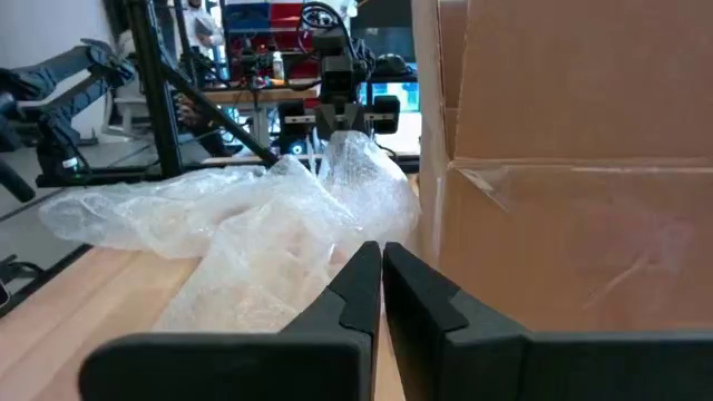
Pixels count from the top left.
How far is the point at [683, 216] from where the picture was taken?
[a] 76 mm
[b] 414 mm
[c] 235 mm
[d] 134 mm
Answer: c
How far is the point at [33, 352] from where the picture was taken?
[a] 707 mm
[b] 342 mm
Answer: b
How far is the point at [86, 302] from where the picture was taken?
[a] 422 mm
[b] 903 mm
[c] 197 mm
[d] 92 mm
Answer: a
How far is the point at [303, 135] from where the picture was taken?
[a] 356 mm
[b] 584 mm
Answer: b
How far is the point at [634, 197] from where the picture was taken?
[a] 129 mm
[b] 431 mm
[c] 787 mm
[d] 236 mm
Answer: d
How far is the point at [539, 129] from where the picture was taken?
[a] 229 mm
[b] 345 mm
Answer: a
Measure the straight-line distance from the point at [634, 197] to the point at [33, 352].
[a] 524 mm
[b] 312 mm
[c] 110 mm
[d] 185 mm
Answer: a
What depth does the camera see the point at [378, 262] at?
[a] 91 mm
[b] 191 mm
[c] 43 mm
[d] 405 mm
Answer: a
